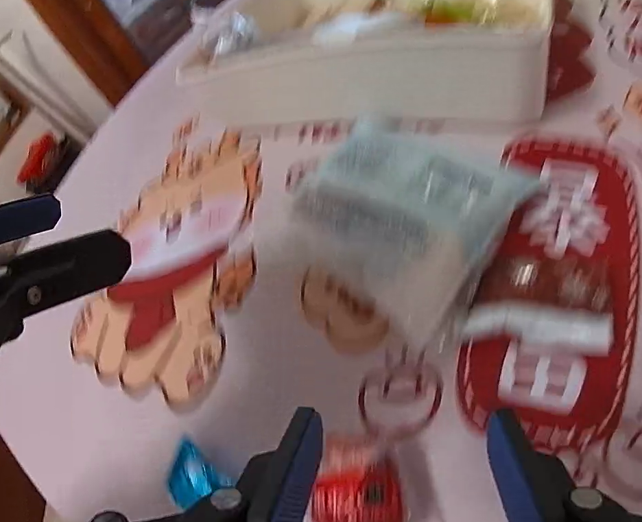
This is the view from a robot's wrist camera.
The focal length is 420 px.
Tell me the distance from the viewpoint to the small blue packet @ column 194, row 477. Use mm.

Approximately 210 mm.

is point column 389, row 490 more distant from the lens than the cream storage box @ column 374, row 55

nope

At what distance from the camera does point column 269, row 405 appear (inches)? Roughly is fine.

I'd say 9 in.

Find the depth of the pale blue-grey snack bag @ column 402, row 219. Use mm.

Estimated at 227 mm.

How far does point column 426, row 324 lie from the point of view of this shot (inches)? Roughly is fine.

Close to 8 in.

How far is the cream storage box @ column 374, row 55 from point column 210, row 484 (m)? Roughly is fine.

That's roughly 0.28 m.

